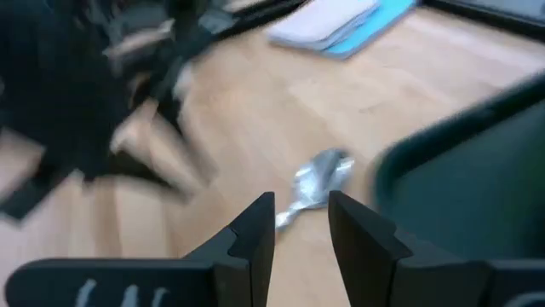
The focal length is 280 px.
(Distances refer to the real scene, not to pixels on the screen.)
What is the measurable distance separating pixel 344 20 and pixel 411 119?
0.735 feet

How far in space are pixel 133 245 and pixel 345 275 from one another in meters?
0.23

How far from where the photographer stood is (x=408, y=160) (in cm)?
25.3

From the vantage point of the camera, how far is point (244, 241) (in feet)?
0.21

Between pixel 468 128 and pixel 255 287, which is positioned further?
pixel 468 128

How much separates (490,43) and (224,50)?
395 mm

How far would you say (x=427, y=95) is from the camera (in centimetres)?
31.3

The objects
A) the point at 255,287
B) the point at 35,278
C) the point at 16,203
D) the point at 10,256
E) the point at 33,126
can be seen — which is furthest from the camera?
the point at 10,256

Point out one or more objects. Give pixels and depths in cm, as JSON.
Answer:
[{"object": "spoon", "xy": [317, 184], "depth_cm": 26.2}]

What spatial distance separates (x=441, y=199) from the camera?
22.5cm

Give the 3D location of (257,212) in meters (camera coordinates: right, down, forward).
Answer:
(-0.005, 0.018, 0.084)

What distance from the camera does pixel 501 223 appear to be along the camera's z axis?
203 mm

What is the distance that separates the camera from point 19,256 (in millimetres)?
274

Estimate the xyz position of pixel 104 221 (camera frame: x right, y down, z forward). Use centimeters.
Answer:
(-17.6, 6.9, 28.3)

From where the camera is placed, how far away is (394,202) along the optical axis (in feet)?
0.76

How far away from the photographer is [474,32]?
379 millimetres

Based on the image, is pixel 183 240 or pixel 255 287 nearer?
pixel 255 287

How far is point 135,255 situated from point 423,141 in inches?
11.20
